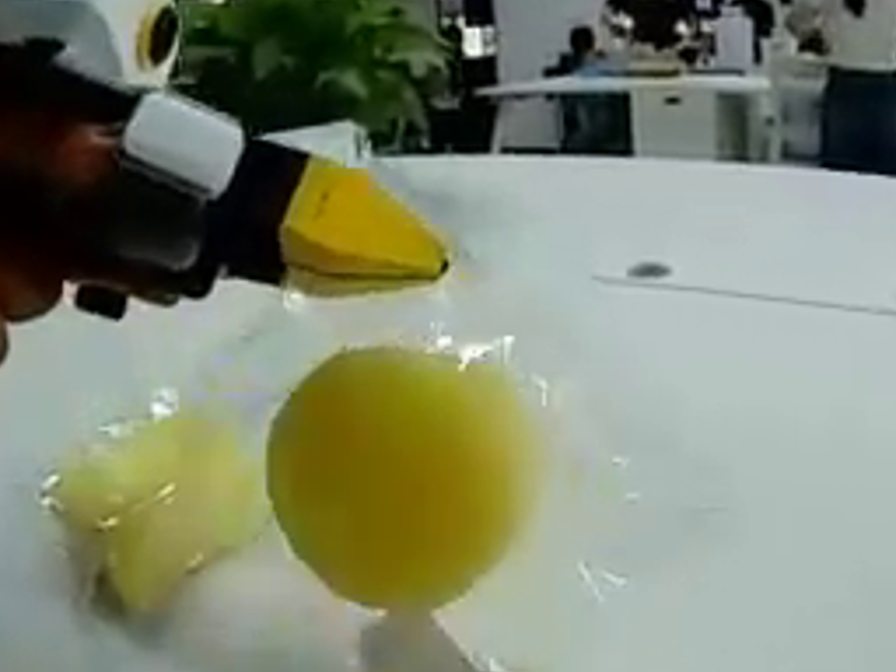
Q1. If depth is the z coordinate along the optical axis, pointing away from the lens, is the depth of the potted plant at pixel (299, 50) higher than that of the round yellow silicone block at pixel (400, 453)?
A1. yes

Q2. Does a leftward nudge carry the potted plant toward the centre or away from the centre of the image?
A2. away from the centre

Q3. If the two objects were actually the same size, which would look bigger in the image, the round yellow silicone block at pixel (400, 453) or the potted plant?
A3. the round yellow silicone block

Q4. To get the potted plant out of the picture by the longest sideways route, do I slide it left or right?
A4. right

